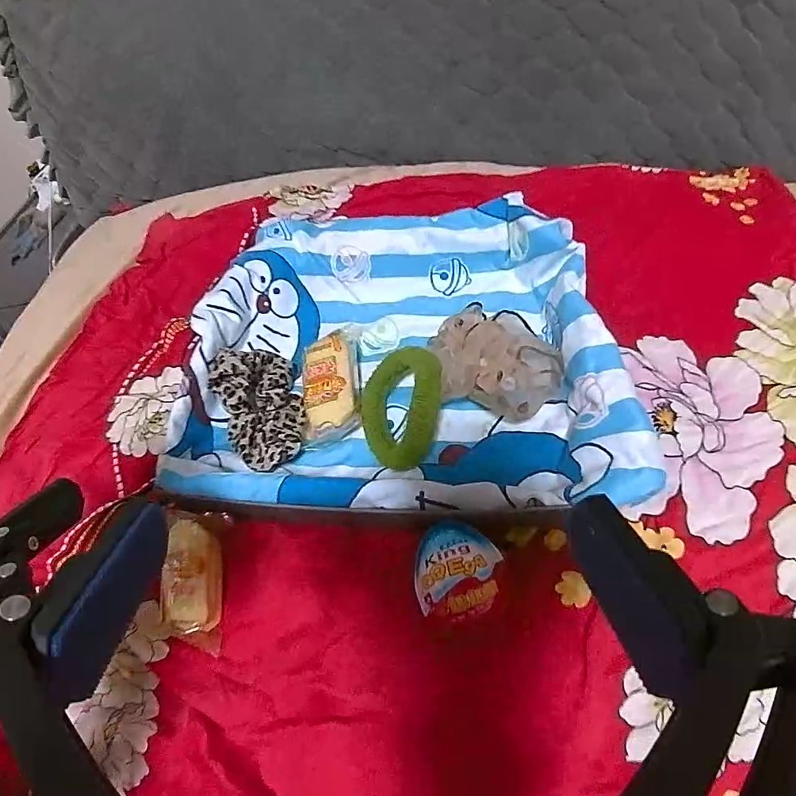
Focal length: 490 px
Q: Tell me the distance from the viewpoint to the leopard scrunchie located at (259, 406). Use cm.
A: 35.8 centimetres
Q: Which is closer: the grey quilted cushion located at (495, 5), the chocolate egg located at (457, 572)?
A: the chocolate egg
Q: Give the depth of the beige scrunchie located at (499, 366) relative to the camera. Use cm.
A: 30.4 centimetres
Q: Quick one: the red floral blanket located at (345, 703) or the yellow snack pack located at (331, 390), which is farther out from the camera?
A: the yellow snack pack
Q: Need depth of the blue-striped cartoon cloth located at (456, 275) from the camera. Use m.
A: 0.416 metres
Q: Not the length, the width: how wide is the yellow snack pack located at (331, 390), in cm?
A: 4.2 centimetres
